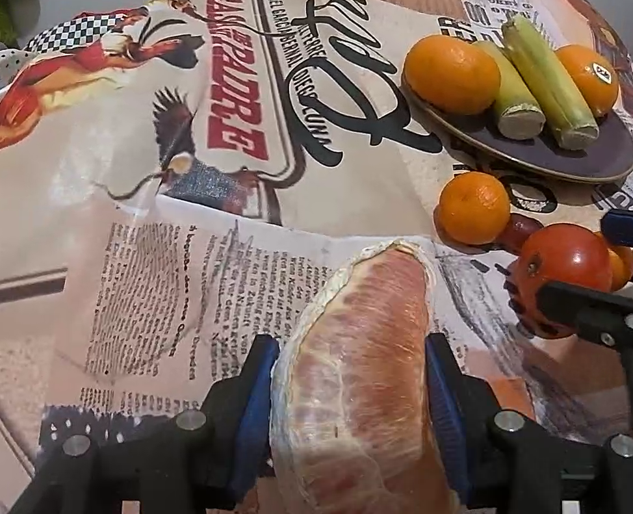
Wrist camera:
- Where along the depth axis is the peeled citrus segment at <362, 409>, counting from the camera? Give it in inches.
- roughly 3.8 inches
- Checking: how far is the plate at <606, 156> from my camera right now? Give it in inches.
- roughly 9.2 inches
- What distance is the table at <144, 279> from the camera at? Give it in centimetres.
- roughly 18.0 centimetres
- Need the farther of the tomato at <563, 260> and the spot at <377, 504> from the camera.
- the tomato at <563, 260>
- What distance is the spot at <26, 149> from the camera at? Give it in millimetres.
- roughly 190 millimetres
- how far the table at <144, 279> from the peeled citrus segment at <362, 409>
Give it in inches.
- roughly 5.1 inches
